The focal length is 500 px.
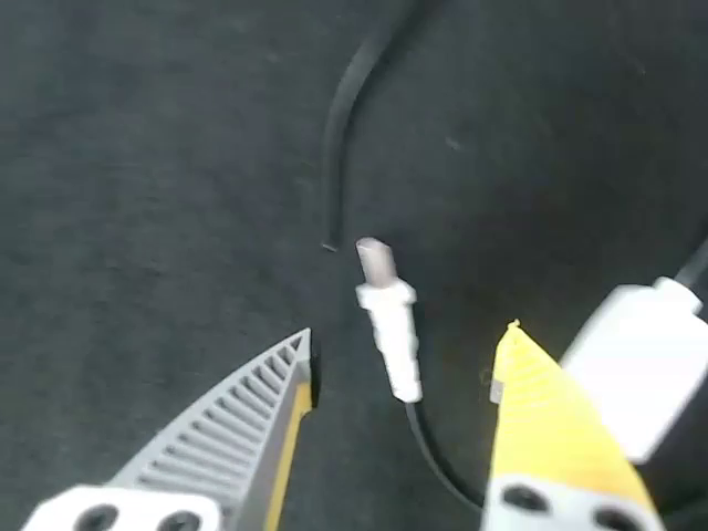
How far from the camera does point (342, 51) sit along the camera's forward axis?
6.79 inches

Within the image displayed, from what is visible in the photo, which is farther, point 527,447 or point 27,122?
point 27,122

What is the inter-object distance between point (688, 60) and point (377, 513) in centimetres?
19.0

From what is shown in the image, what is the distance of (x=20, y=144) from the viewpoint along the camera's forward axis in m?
0.17

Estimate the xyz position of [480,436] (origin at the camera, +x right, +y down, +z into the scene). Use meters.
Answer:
(0.047, 0.061, 0.172)

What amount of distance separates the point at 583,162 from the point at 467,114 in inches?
1.70

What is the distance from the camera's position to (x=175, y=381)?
170 millimetres

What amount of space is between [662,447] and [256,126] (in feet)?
0.58

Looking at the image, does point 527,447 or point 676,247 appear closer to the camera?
point 527,447

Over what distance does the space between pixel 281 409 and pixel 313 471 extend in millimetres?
86

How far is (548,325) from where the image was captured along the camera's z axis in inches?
6.80

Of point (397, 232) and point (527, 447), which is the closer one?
point (527, 447)

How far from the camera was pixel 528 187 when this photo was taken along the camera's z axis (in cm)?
17.3

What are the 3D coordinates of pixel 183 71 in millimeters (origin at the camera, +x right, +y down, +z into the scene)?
(-54, -64, 172)

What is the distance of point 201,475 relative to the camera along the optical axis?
0.263 feet

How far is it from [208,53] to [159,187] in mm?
48

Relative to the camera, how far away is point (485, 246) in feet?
0.57

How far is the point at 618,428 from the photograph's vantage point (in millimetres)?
154

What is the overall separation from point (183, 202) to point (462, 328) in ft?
0.34

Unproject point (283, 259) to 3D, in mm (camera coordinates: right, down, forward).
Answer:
(-20, 0, 171)

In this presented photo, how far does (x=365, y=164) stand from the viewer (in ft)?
0.56
